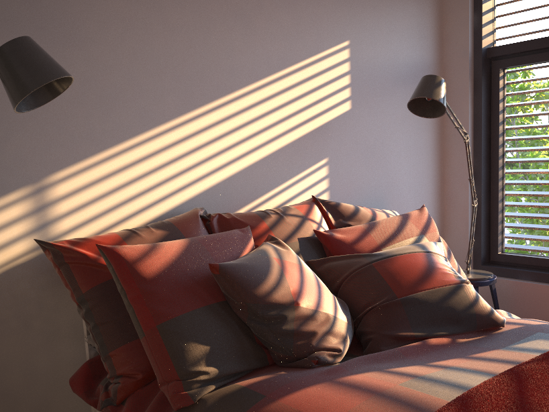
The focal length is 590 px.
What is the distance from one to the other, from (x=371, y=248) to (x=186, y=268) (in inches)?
38.9

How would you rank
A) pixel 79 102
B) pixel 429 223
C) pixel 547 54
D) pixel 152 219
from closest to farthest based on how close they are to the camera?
pixel 79 102 → pixel 152 219 → pixel 429 223 → pixel 547 54

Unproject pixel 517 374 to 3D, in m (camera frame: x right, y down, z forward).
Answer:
(0.65, 0.45, 1.56)

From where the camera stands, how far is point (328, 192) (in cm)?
334

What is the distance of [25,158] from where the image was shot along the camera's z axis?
2.31 metres

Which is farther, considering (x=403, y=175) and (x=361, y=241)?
(x=403, y=175)

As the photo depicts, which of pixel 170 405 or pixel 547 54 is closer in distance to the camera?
pixel 170 405

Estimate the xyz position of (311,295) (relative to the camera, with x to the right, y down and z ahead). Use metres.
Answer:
(0.13, 0.33, 2.15)

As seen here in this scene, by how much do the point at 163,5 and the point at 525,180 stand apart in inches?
95.9

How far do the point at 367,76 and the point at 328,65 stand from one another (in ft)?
1.03

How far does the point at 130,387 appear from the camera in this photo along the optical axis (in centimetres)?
202

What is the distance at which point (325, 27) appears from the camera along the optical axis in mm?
3275

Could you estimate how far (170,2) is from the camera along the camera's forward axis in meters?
2.68

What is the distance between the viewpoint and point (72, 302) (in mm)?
2436

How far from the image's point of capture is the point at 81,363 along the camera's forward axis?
2.46 metres

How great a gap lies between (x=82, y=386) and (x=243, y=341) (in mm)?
670

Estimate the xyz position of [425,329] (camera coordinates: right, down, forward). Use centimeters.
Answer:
(57, 46, 221)

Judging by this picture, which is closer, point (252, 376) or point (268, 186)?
point (252, 376)

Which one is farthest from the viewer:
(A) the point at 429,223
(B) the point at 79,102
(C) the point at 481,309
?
(A) the point at 429,223

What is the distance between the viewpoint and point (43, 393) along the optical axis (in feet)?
7.77

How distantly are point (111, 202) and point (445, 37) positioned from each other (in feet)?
8.25

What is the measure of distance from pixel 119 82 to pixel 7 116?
1.58 feet

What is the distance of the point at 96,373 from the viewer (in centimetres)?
228
